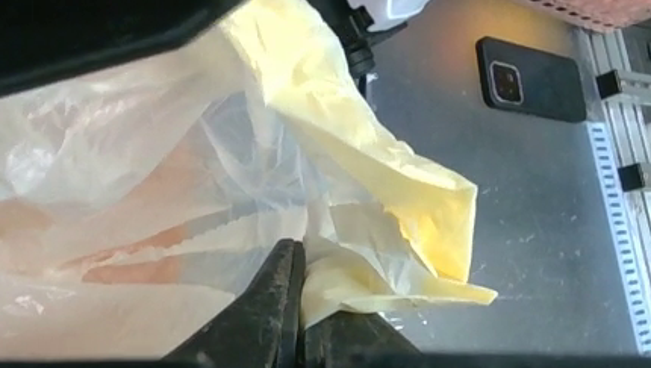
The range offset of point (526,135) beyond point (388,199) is 56.7 centimetres.
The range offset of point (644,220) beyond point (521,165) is 10.7 centimetres.
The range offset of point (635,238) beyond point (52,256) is 57.2 centimetres.
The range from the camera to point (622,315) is 71.2 centimetres.
